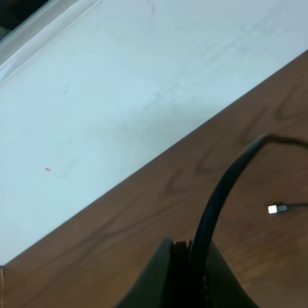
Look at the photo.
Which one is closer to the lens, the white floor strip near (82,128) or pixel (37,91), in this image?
pixel (37,91)
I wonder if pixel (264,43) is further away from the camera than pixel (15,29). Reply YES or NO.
YES
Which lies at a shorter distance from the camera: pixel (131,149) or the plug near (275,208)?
the plug near (275,208)
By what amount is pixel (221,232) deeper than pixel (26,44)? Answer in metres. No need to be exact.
around 0.08 metres
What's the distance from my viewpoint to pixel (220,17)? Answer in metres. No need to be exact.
around 0.48 metres
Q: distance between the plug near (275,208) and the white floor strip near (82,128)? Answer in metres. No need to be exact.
around 0.40 metres
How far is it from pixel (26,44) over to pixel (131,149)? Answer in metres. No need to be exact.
around 0.30 metres
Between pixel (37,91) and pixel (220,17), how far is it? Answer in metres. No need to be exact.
around 0.34 metres
